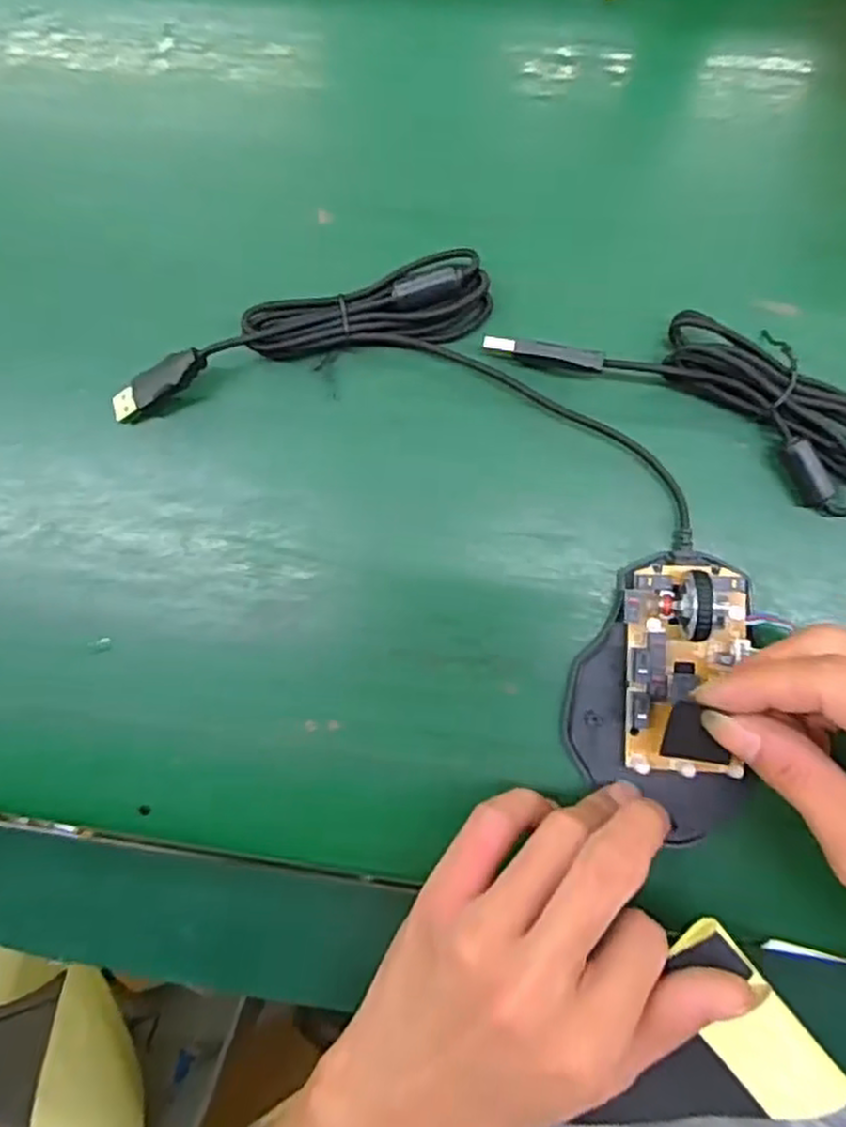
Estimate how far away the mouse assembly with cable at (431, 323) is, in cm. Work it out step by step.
Edge pixels: (159, 360), (736, 801)
True size: about 28.5 cm
Size in pixels = sqrt((736 - 159)^2 + (801 - 360)^2) = 726 px
Focal length: about 720 px
Depth = focal length * true size / size in pixels = 720 * 28.5 / 726 = 28.3 cm
